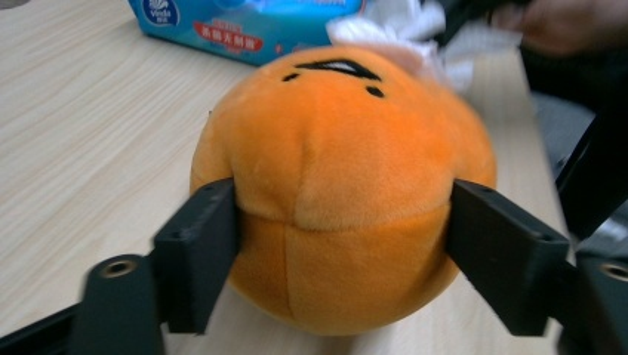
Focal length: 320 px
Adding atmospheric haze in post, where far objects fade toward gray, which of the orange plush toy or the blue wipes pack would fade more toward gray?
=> the blue wipes pack
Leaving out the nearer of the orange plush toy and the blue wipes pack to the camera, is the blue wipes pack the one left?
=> yes
